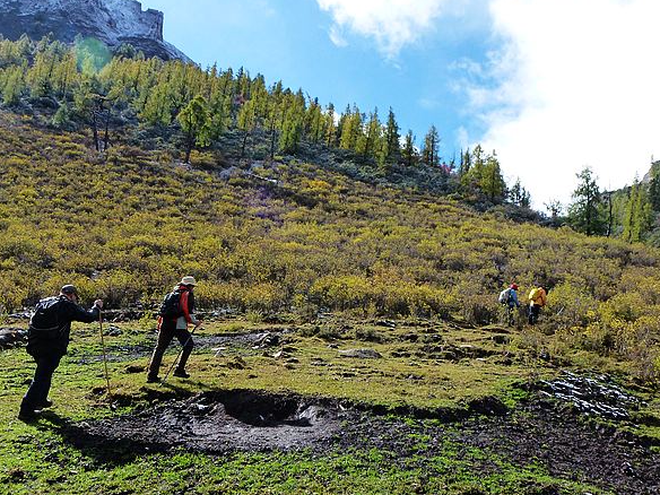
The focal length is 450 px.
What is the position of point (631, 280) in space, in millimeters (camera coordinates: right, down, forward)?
(14522, 1617, 21629)

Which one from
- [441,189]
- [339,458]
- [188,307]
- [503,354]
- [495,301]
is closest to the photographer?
[339,458]

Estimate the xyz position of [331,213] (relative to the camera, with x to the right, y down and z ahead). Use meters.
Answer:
(0.18, -3.26, 43.51)

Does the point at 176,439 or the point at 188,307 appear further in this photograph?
the point at 188,307

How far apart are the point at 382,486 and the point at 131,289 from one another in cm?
1466

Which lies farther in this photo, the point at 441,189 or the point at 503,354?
the point at 441,189

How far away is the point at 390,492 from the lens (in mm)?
4588

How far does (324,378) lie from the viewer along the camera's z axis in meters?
8.21

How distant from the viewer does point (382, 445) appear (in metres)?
5.66

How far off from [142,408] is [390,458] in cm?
364

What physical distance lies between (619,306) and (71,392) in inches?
636

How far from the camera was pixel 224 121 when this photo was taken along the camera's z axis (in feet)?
247

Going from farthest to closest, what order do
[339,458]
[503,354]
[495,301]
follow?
[495,301] > [503,354] > [339,458]

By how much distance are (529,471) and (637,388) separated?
5.24 m

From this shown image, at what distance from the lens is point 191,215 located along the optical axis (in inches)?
1371

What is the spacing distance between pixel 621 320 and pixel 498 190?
66.9 meters

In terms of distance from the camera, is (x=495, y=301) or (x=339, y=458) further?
(x=495, y=301)

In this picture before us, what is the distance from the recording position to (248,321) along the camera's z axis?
14639 millimetres

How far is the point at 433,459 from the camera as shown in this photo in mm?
5376

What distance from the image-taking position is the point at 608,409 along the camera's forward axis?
7.49m

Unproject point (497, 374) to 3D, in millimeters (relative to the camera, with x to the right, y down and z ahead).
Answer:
(3408, 2584, 9066)

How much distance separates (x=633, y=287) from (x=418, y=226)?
20.4 metres

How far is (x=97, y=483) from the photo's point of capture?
4595 mm
